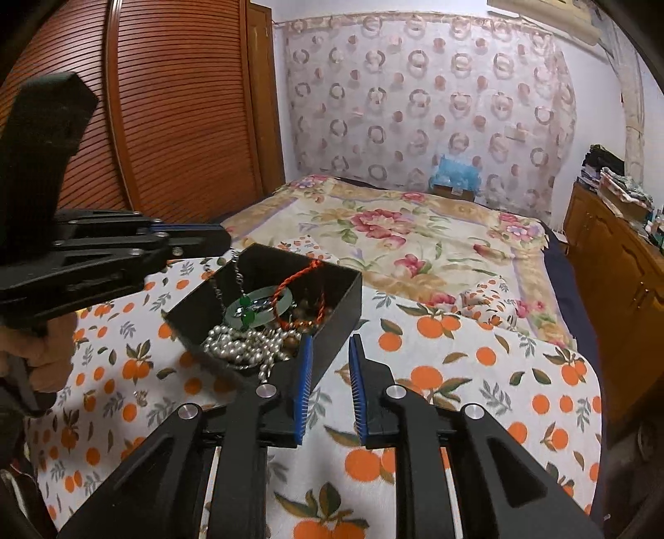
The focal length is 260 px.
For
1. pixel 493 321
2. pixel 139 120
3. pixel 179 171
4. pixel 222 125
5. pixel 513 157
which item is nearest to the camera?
pixel 493 321

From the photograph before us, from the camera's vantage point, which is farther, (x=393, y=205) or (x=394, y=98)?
(x=394, y=98)

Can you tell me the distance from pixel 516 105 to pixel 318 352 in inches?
79.60

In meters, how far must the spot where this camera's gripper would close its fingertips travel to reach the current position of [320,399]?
0.082

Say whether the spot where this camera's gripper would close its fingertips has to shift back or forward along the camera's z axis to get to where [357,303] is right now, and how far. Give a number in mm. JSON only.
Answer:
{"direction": "forward", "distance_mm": 94}

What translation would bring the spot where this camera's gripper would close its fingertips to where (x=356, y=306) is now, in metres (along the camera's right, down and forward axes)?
(0.021, -0.013, 0.094)

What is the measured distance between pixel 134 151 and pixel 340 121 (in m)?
1.623

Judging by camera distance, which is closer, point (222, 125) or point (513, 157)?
point (222, 125)

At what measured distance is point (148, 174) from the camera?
2.308 feet

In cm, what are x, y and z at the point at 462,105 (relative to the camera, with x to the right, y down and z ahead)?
(93.8, -123.9, 131.7)

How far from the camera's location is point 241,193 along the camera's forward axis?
119.7 centimetres

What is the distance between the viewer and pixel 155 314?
0.884ft

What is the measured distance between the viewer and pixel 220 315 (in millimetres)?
246

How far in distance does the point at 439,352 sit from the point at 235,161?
1.232 meters

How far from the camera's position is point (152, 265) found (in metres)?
0.099

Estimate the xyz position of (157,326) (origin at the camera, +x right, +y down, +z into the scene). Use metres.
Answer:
(-0.208, 0.056, 0.253)

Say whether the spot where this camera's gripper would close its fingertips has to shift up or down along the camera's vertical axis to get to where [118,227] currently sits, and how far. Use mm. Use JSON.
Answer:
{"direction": "up", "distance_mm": 69}

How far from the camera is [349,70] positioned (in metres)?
1.478

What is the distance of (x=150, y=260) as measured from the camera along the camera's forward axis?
0.316 feet

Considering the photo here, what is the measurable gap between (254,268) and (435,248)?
74.8cm

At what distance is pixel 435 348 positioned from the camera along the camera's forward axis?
0.212m

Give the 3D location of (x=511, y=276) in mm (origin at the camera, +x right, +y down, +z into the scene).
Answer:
(611, -11, 711)

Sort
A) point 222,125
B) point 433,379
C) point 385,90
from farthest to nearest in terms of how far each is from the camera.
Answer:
point 385,90, point 222,125, point 433,379

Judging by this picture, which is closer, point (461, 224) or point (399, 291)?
point (399, 291)

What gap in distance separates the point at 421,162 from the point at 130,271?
6.668 feet

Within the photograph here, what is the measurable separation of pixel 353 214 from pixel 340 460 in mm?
1056

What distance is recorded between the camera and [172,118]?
70.0 centimetres
